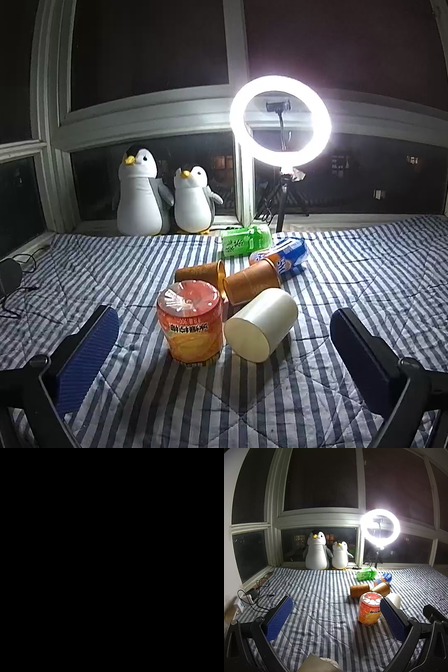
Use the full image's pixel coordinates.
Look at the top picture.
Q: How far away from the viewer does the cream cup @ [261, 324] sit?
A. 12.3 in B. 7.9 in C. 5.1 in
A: A
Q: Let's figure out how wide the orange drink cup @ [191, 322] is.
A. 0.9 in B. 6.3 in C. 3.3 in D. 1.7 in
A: C
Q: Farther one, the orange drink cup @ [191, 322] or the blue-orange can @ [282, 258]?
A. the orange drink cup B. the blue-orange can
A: B
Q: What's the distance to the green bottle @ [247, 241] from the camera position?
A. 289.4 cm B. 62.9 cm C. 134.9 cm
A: B
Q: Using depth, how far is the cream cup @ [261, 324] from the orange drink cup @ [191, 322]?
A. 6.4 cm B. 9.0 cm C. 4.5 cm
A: B
